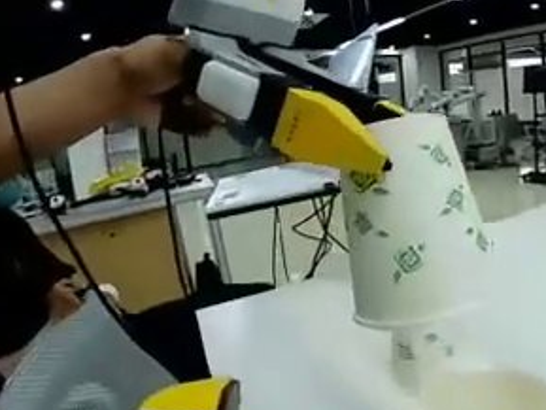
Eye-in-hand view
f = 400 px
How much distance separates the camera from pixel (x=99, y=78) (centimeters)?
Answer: about 25.7cm
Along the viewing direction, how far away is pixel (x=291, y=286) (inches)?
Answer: about 25.1in
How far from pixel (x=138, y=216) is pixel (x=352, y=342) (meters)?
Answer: about 1.715m
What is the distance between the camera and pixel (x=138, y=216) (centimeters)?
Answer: about 196.6cm
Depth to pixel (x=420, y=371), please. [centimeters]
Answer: about 32.3cm
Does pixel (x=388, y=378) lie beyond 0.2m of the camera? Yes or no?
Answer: yes
